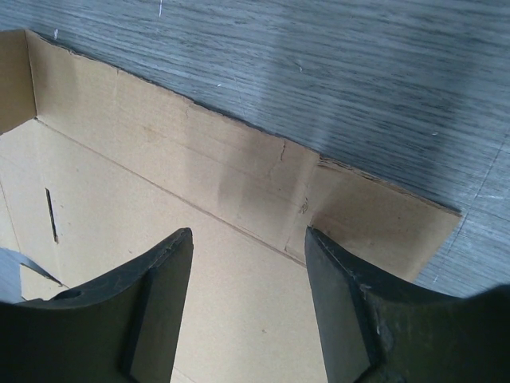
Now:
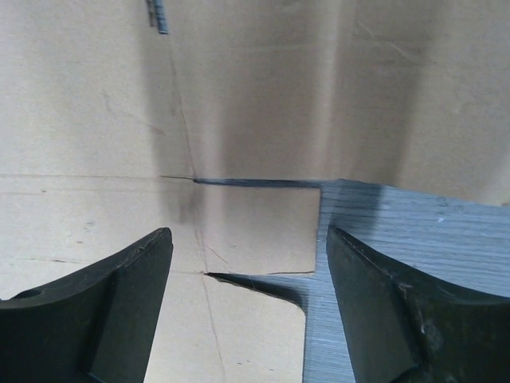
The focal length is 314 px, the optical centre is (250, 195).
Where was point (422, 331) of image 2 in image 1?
on the gripper
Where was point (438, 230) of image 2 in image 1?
out of view
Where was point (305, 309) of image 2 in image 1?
out of view
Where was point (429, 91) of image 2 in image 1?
out of view
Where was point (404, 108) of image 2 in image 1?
out of view
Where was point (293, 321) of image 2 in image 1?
out of view
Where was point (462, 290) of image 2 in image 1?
on the gripper
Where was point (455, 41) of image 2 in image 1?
out of view
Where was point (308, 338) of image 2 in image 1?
out of view
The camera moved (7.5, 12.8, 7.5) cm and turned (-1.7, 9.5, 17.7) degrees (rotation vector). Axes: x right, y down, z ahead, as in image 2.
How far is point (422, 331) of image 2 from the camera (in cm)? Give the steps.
In image 1: it moves with the camera, so can't triangulate
Depth by eye: about 6.5 cm
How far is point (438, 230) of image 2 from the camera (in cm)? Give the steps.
In image 1: out of view, so can't triangulate
Depth by eye: about 13.7 cm
